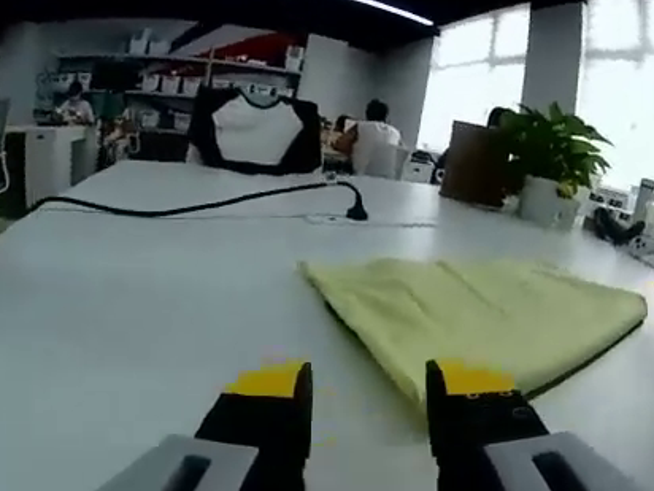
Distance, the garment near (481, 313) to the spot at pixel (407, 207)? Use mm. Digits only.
505
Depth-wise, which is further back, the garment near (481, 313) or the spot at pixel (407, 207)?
spot at pixel (407, 207)
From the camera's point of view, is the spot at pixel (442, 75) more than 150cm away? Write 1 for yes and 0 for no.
1
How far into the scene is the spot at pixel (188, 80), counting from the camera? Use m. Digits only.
4.278
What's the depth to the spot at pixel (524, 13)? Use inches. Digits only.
92.5
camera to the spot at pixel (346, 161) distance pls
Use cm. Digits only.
306.9
